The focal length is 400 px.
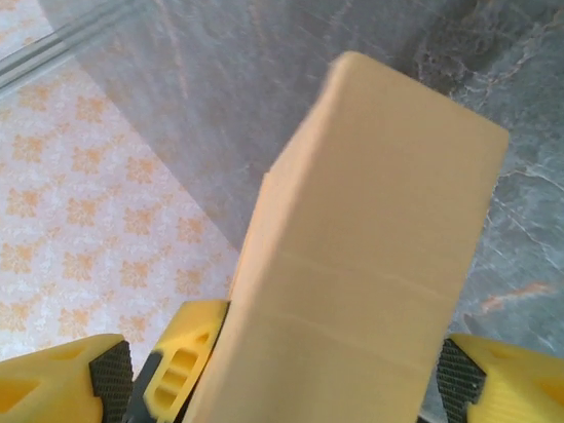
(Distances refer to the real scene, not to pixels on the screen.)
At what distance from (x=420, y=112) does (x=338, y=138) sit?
1.7 centimetres

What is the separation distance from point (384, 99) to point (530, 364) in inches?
2.21

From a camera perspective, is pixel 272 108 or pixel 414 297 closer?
pixel 414 297

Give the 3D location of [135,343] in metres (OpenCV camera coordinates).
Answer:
(-0.251, 0.226, 0.691)

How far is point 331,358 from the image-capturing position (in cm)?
8.0

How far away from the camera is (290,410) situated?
0.081m

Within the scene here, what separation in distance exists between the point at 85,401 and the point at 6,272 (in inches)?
28.01

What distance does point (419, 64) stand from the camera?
0.124m

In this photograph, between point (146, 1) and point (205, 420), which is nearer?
point (205, 420)

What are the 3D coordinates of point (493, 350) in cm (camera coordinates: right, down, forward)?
(4.2, 2.8, 8.0)

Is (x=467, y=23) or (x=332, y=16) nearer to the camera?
(x=467, y=23)

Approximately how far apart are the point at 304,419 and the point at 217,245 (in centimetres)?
67.3

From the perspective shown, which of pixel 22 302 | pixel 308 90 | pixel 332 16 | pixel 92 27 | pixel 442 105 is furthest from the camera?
pixel 22 302

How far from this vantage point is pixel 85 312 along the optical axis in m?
0.676

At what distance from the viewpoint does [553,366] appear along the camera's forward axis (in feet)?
0.239

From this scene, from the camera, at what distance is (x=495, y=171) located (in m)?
0.079

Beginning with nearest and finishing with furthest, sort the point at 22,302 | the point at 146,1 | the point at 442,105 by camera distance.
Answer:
the point at 442,105
the point at 146,1
the point at 22,302

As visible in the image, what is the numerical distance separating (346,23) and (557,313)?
0.135 metres

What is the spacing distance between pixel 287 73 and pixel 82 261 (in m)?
0.620

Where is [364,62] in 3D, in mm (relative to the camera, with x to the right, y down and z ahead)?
(16, -29, 77)

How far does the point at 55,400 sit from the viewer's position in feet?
0.215

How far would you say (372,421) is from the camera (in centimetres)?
8.2

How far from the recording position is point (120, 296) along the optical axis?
0.693 m
